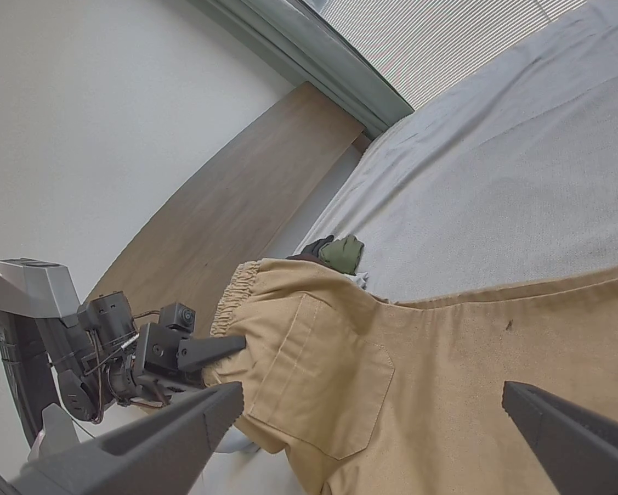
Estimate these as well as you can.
Q1. What's the distance from my viewpoint to point (x=581, y=34) in m? Leave out the unit.
A1. 0.328

Q2. For this image, determine the depth of point (x=415, y=45). Use m. Leave out the unit.
A2. 0.977

Q3. Is point (x=233, y=251) in excess of 0.61 m from the lens? Write 1 for yes and 0 for no.
A3. 1

